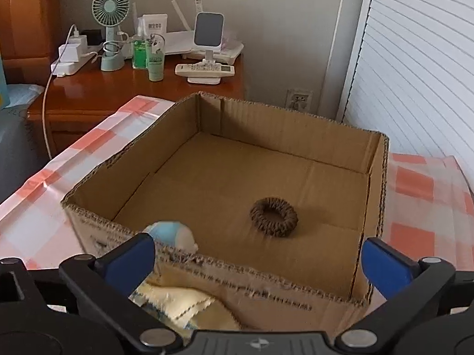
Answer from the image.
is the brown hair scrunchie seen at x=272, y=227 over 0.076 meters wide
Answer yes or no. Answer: no
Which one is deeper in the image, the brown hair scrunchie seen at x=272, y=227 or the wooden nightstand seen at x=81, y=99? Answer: the wooden nightstand
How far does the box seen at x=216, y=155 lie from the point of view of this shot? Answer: about 0.433 meters
